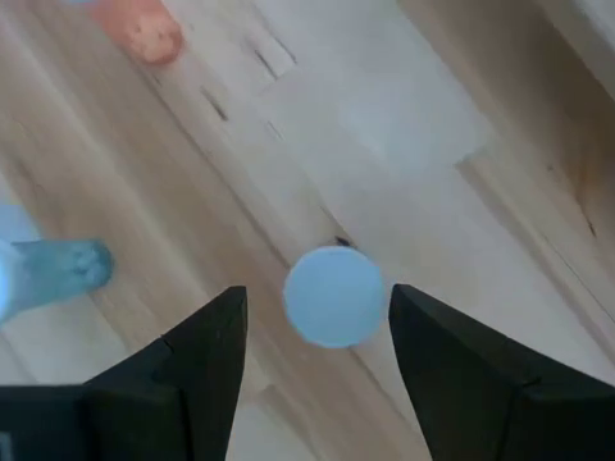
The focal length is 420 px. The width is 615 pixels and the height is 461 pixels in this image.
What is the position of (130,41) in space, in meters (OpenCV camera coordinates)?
(-0.075, -0.080, 0.170)

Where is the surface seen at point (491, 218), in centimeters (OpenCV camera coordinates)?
(7.1, -0.5, 16.6)

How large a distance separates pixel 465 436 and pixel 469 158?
0.12 m

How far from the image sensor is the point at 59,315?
0.17 meters

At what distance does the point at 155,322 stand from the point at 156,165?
66 mm

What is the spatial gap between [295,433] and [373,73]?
0.15m

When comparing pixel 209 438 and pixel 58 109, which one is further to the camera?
pixel 58 109

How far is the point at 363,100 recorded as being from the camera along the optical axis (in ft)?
0.55

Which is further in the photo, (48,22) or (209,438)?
(48,22)

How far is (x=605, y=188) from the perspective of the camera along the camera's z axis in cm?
16.3

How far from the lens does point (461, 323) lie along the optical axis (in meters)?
0.08

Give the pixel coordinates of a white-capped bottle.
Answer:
[335, 297]

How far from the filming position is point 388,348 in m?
0.17

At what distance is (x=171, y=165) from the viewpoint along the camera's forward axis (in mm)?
171

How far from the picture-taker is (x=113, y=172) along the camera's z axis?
173 millimetres

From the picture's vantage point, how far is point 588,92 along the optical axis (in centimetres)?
16.2

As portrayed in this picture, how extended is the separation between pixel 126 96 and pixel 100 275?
77 mm
